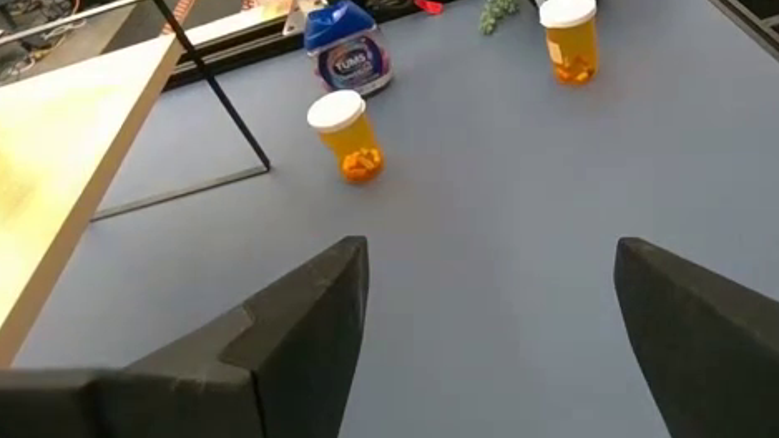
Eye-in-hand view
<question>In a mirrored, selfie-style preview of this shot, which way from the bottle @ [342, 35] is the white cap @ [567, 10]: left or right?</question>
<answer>Left</answer>
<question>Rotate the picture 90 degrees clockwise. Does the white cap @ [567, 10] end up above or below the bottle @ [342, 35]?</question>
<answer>Below</answer>
